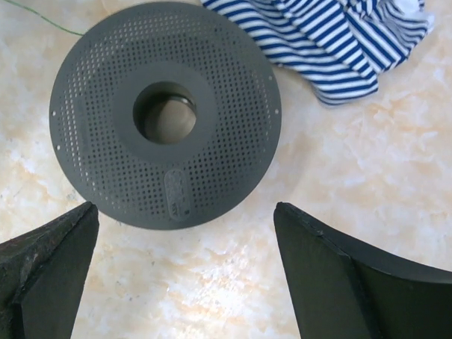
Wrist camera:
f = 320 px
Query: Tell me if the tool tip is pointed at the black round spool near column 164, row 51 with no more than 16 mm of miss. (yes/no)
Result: No
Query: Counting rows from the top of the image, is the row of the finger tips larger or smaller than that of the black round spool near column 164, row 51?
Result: The row number is larger for the finger tips.
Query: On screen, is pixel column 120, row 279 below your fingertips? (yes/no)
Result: Yes.
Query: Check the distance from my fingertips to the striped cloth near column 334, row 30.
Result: Approximately 250 mm.
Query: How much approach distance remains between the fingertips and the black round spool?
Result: 175 mm ahead.
